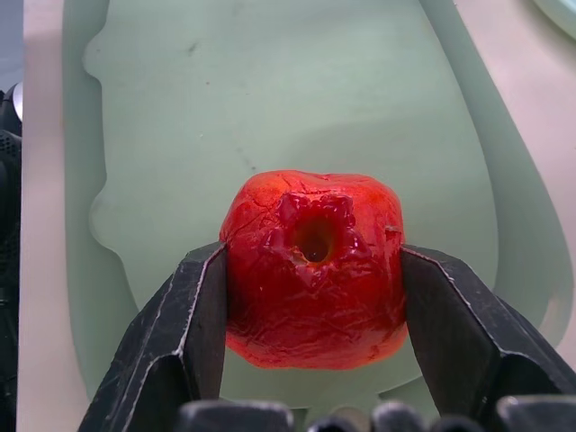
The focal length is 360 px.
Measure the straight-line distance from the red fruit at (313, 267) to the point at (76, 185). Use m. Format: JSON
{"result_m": 0.133}
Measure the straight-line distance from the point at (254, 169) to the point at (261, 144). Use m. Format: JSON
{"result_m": 0.013}
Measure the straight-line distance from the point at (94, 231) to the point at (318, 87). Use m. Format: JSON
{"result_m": 0.121}
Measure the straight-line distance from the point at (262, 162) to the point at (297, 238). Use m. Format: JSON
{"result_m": 0.081}
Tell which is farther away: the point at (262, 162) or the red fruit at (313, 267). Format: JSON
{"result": "point at (262, 162)"}
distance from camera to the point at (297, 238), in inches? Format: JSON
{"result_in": 3.3}
